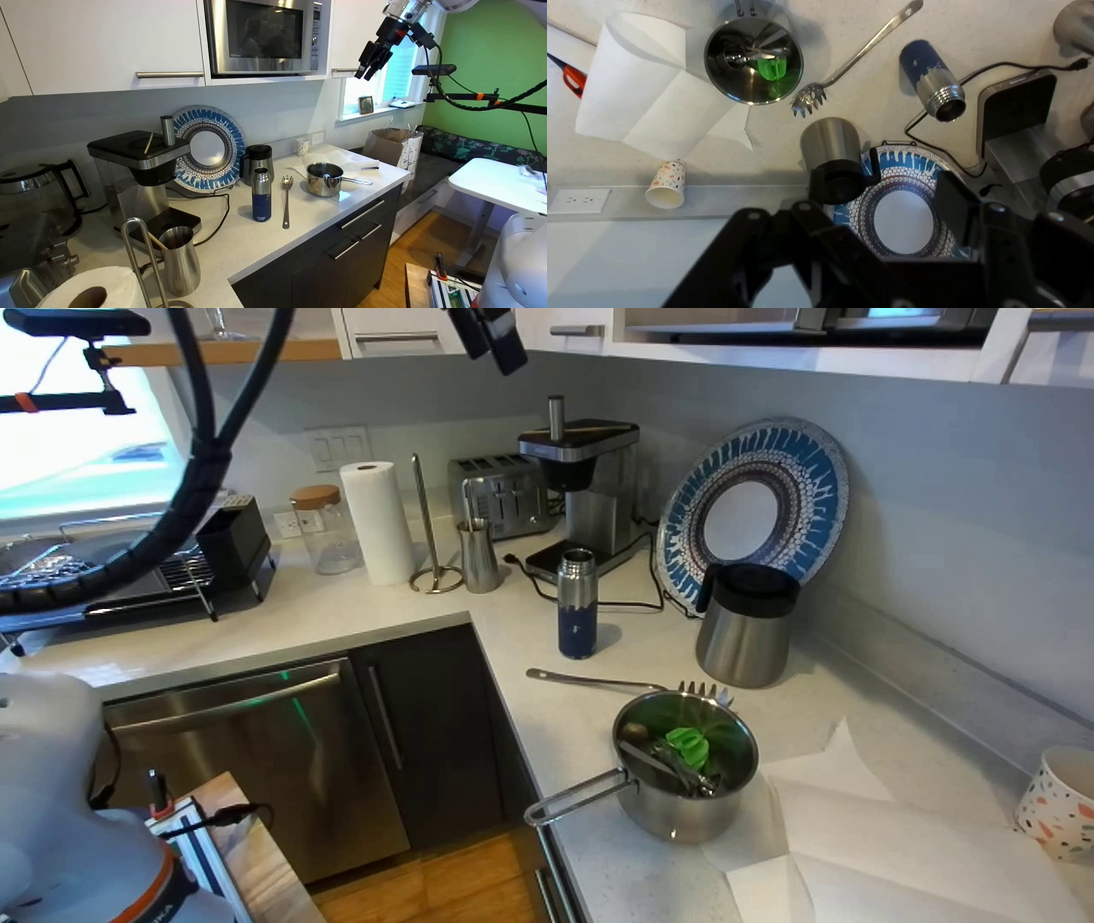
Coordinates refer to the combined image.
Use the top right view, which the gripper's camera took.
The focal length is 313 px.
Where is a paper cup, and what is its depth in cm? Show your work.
Pixel: (671, 176)
Endpoints: (664, 208), (666, 161)
Apparent size = sqrt((666 - 664)**2 + (208 - 161)**2) = 47 px
True size ~ 10.9 cm
Distance = focal length * true size / apparent size = 313 * 10.9 / 47 = 72.6 cm
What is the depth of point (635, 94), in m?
0.528
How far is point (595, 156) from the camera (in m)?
0.663
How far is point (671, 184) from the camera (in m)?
0.665
